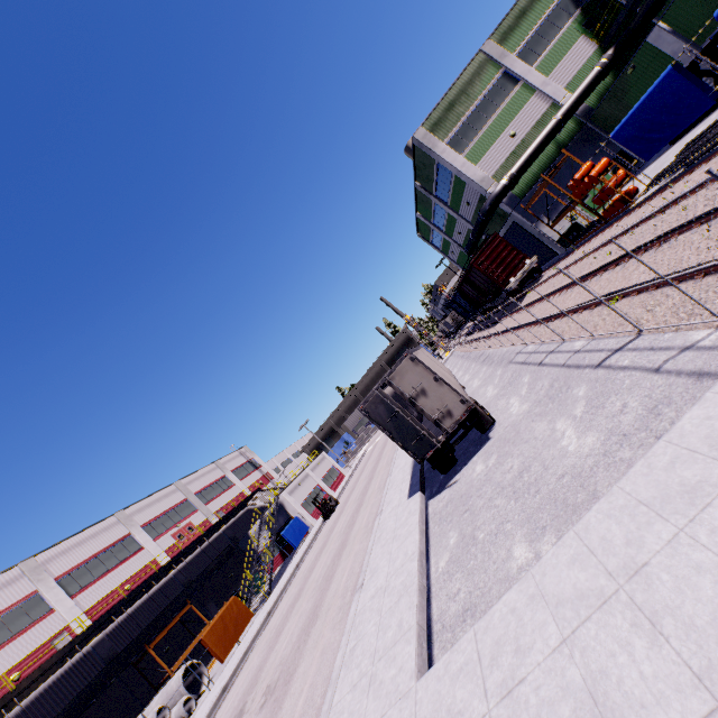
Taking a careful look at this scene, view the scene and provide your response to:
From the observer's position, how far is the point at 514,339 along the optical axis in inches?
733

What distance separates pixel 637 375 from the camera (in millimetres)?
6633

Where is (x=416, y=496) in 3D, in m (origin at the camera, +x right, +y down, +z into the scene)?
(2.02, 4.80, 12.53)

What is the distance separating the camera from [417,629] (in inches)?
251

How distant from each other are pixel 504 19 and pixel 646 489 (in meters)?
37.0

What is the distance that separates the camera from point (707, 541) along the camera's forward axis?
327 cm

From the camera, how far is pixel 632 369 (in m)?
6.91

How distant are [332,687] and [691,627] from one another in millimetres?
7198

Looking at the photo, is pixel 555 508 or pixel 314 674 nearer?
pixel 555 508

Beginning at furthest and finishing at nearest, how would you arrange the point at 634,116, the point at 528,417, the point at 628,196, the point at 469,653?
the point at 628,196 > the point at 634,116 > the point at 528,417 > the point at 469,653

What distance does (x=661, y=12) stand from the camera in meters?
25.3

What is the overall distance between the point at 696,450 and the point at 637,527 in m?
1.12

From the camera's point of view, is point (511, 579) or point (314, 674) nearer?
point (511, 579)

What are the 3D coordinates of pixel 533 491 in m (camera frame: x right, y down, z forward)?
(3.56, 2.71, 7.32)

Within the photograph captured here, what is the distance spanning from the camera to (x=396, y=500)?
14578 mm

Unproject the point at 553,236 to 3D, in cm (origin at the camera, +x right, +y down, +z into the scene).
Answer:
(1469, -927, 2709)

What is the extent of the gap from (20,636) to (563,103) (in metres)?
51.7

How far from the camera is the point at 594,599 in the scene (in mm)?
3816

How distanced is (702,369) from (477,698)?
5.39m

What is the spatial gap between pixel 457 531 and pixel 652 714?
21.4 ft

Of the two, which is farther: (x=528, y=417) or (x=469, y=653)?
(x=528, y=417)

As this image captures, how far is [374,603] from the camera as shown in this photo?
884cm

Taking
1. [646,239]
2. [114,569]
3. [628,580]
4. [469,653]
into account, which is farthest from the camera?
[114,569]
